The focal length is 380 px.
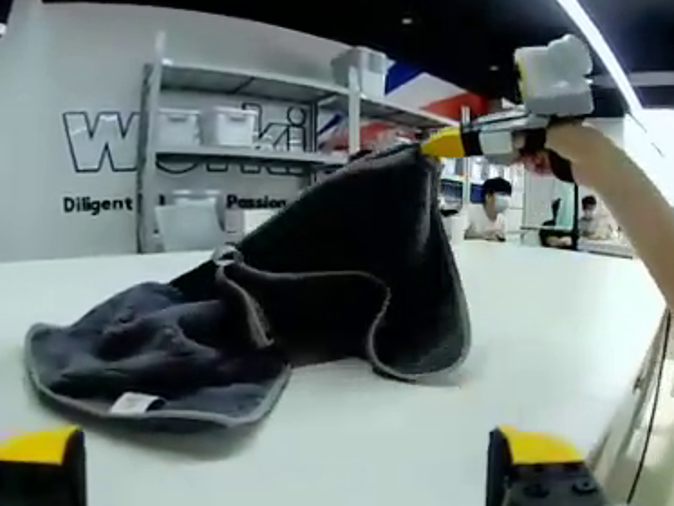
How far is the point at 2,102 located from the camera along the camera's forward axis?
167.6 cm

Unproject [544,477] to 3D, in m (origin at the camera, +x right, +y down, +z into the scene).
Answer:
(0.049, 0.050, 0.066)

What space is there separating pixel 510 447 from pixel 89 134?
2.822 m

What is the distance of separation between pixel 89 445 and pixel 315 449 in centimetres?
16.6

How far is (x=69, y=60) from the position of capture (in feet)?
6.424

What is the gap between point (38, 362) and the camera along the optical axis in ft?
0.948

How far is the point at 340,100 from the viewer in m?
3.109

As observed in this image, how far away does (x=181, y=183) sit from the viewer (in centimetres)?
248.4

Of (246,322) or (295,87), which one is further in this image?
(295,87)

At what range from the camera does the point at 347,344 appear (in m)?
0.402

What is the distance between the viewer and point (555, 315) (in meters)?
0.576

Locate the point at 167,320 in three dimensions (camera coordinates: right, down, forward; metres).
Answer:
(-0.154, 0.062, 0.319)

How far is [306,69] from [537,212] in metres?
3.618

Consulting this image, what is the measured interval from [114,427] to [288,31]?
11.879 ft

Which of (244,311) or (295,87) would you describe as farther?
(295,87)

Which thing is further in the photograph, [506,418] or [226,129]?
[226,129]

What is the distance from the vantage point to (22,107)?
1786mm

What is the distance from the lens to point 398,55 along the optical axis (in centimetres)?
383.2

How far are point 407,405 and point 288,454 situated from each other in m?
0.120

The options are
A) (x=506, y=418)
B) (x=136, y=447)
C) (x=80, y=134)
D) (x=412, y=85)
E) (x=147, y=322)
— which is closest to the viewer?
(x=136, y=447)

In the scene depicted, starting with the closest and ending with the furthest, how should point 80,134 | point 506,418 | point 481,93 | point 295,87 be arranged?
point 506,418 → point 80,134 → point 295,87 → point 481,93

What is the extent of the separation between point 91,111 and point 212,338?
2.615 m

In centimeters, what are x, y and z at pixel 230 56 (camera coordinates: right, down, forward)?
(-84.5, -161.8, 274.8)
